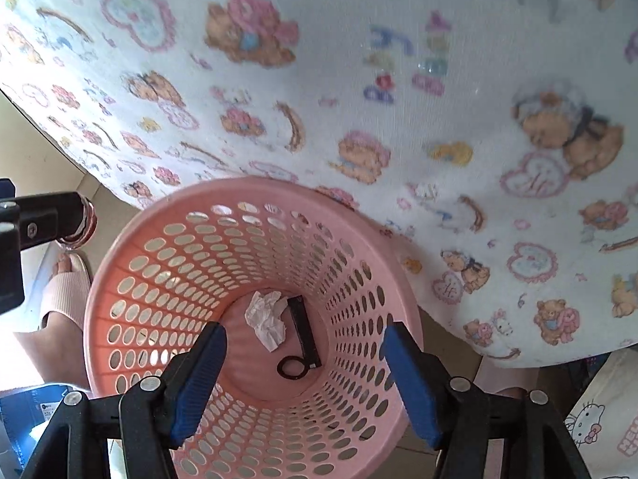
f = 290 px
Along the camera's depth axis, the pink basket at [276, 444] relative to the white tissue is closer.
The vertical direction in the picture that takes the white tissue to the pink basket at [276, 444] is down.
